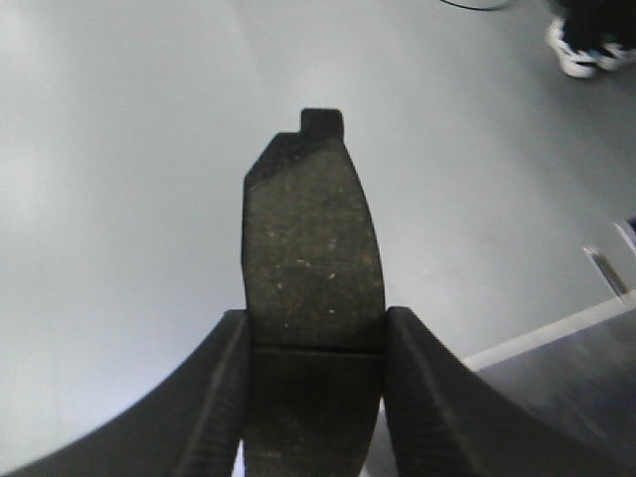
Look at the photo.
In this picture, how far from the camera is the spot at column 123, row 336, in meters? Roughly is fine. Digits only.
1.13

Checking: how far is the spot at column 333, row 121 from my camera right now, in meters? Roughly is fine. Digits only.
0.15

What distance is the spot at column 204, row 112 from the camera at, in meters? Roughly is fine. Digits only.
1.50

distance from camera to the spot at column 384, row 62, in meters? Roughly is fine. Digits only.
1.62

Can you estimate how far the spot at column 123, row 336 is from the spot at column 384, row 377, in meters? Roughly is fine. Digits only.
1.12

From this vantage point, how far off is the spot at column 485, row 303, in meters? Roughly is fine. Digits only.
1.14

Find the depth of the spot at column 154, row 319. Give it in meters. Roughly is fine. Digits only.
1.14

